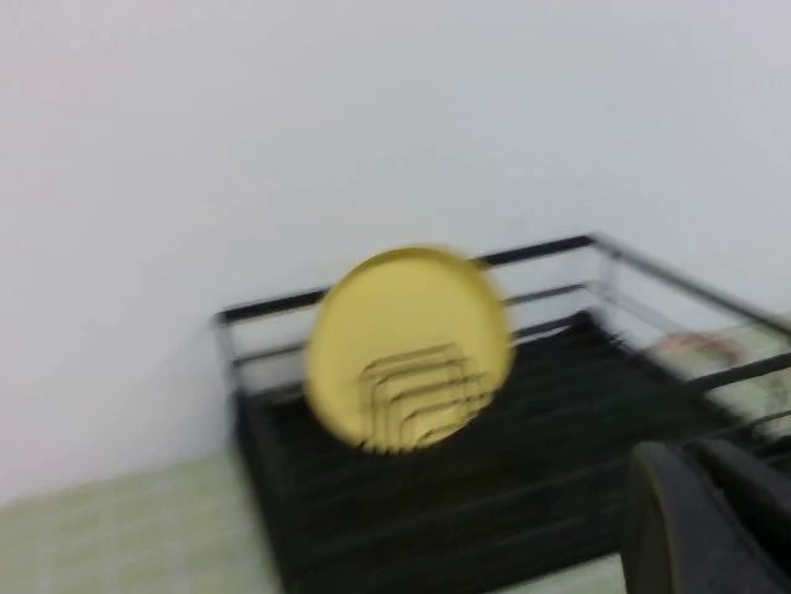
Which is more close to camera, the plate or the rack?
the plate
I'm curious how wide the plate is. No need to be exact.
roughly 20 cm
